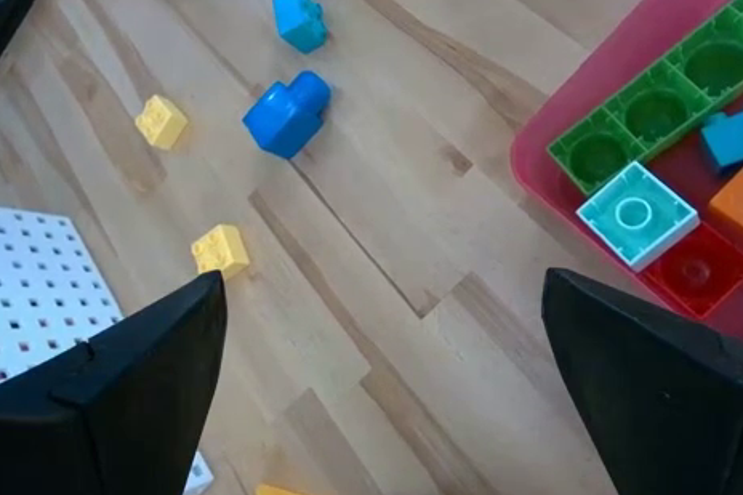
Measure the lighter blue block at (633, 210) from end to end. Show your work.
Real size ≈ 3.3 cm
Endpoints: (607, 184), (669, 245)
Size in pixels = sqrt((669 - 607)^2 + (245 - 184)^2) = 87 px
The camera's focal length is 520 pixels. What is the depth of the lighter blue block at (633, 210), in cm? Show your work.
Depth = focal length * real size / size in pixels = 520 * 3.3 / 87 = 19.7 cm
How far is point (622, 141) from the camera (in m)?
0.241
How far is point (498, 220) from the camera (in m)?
0.296
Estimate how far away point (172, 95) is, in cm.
44.9
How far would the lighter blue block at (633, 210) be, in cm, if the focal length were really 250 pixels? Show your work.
Depth = focal length * real size / size in pixels = 250 * 3.3 / 87 = 9.5 cm
